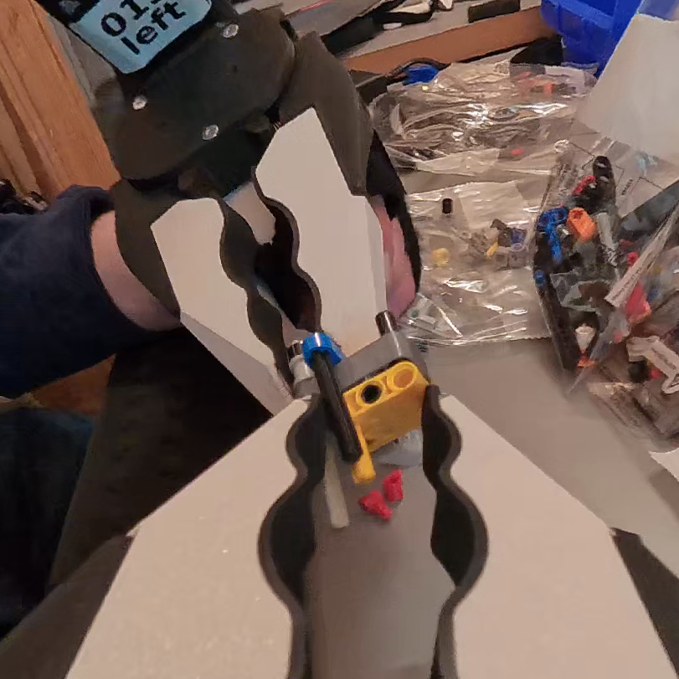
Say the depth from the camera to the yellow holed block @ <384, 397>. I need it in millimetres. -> 145 millimetres.
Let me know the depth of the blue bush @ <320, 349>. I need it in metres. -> 0.161 metres.
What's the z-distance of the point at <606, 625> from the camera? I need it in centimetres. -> 7.3 centimetres.
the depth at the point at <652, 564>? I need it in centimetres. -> 8.3 centimetres.
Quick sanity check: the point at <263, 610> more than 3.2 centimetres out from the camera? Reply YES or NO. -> YES.
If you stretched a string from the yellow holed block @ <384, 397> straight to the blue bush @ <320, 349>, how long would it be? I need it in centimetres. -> 2.3 centimetres.
